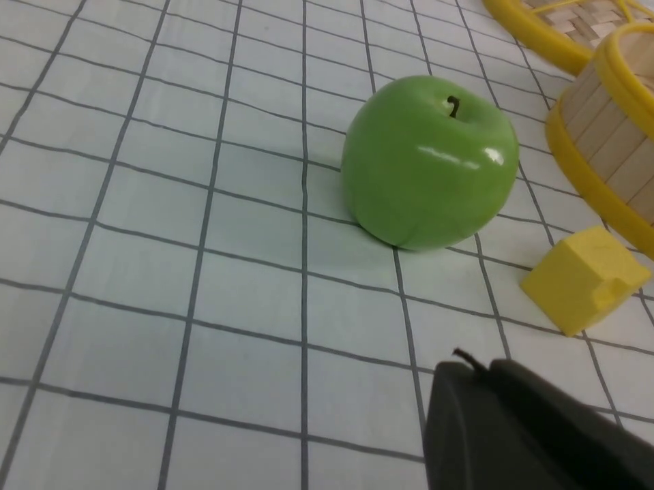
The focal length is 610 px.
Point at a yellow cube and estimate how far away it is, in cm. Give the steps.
Pixel: (584, 279)
Opposite edges: (548, 316), (620, 243)
Span in the image = sqrt((620 - 548)^2 + (316 - 243)^2) = 103 px
Actual span ≈ 4.8 cm
Distance from the camera = focal length * actual span / span in the image = 610 * 4.8 / 103 = 28.4 cm
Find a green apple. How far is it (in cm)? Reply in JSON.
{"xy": [427, 163], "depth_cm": 26.3}
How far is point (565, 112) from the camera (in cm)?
42.1
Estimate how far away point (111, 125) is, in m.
0.312
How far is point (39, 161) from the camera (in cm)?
28.2
